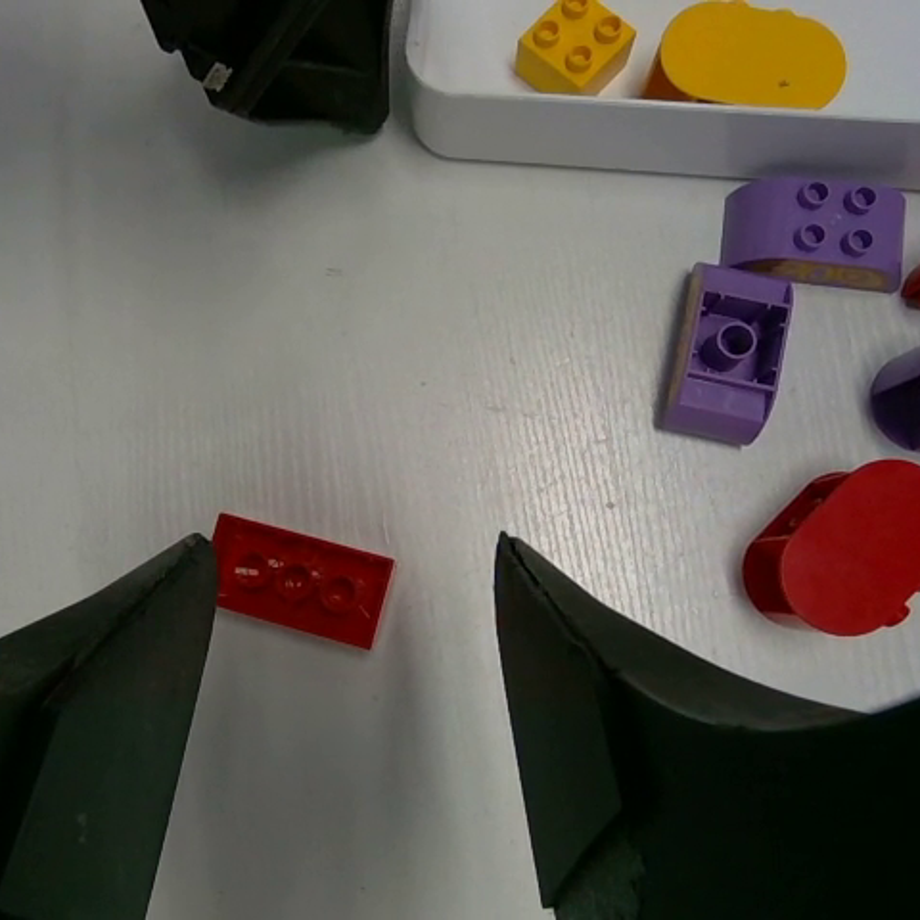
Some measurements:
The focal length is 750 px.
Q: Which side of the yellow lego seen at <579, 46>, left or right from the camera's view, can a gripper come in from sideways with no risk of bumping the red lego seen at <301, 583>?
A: Right
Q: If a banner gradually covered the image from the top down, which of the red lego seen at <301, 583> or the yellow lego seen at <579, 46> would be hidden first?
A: The yellow lego
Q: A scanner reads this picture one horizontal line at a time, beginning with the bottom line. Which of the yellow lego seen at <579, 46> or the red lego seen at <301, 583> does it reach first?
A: The red lego
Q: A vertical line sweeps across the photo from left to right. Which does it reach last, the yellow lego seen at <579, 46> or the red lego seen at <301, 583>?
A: The yellow lego
